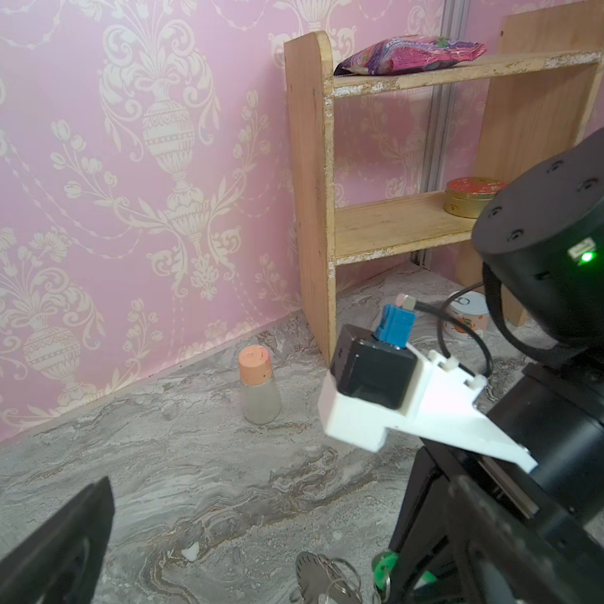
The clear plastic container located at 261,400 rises 11.5 centimeters from the table.
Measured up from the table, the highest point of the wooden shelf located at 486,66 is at 42.9 centimeters.
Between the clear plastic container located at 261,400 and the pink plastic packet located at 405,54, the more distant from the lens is the clear plastic container.
